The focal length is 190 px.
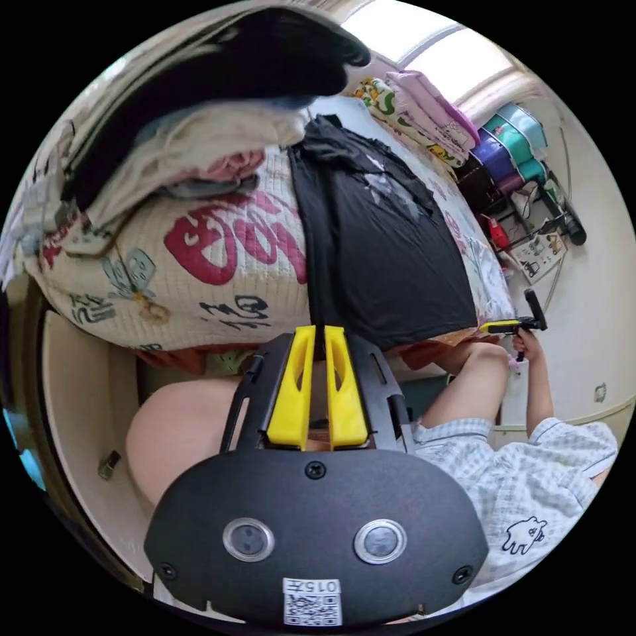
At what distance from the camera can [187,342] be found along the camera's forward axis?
325mm

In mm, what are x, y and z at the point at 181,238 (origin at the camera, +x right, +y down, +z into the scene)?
(-186, -114, 190)

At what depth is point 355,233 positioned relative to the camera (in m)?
0.310

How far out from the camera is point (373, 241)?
1.067ft

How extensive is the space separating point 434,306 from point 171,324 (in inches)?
21.17

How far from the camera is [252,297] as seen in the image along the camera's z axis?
25.8cm

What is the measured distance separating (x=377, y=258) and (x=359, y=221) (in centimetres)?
8.4

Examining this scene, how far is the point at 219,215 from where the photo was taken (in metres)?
0.222

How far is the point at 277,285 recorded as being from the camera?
257mm

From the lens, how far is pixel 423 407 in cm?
80.6

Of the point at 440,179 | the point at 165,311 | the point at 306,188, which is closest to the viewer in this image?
the point at 165,311

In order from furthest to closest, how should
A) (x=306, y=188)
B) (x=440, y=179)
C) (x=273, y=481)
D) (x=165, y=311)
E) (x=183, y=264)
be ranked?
(x=440, y=179), (x=306, y=188), (x=165, y=311), (x=183, y=264), (x=273, y=481)

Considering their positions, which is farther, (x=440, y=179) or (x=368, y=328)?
(x=440, y=179)

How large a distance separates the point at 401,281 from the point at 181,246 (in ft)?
1.210

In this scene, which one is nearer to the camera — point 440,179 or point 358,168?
point 358,168

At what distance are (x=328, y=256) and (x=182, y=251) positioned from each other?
0.214 m

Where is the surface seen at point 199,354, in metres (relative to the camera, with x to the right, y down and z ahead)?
(-0.274, 0.068, 0.364)

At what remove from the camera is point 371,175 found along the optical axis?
405mm

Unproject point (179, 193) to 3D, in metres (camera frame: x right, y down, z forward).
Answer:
(-0.213, -0.198, 0.187)

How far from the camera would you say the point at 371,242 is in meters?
0.323

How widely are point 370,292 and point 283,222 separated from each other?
0.181 metres

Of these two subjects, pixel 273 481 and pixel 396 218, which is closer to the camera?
pixel 273 481

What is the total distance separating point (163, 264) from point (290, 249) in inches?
7.16
